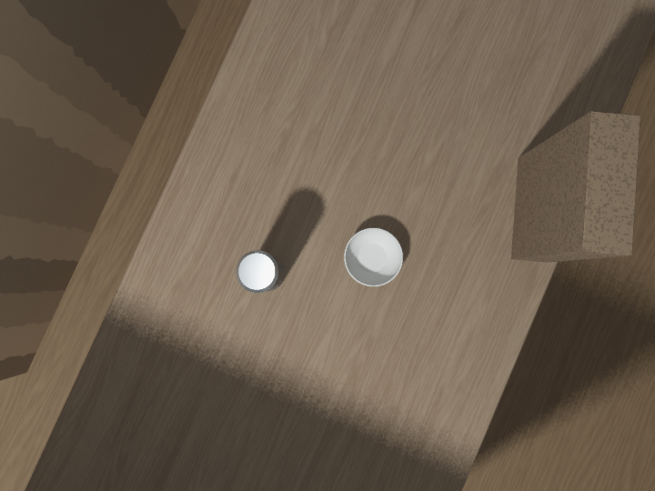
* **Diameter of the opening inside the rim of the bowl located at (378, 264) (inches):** 3
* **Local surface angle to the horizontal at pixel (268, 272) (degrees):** 0
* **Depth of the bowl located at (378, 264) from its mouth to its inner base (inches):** 1
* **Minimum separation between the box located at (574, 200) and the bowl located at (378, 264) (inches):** 6
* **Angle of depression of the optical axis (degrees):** 87
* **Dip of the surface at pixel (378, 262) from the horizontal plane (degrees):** 0
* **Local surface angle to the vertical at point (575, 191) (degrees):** 0
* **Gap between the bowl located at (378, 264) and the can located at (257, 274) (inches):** 3
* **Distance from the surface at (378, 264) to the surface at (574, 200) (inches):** 12
